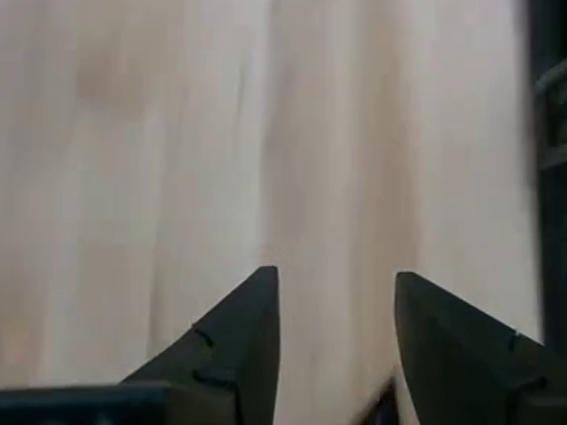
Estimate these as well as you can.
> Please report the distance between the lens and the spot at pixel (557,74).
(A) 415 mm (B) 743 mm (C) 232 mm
C
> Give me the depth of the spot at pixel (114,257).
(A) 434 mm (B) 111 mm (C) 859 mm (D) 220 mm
D
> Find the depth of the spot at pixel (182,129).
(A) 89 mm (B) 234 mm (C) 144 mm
B
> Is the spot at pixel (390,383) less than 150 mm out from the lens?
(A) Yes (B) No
B
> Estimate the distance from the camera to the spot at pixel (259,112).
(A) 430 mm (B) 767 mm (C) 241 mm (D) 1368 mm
C
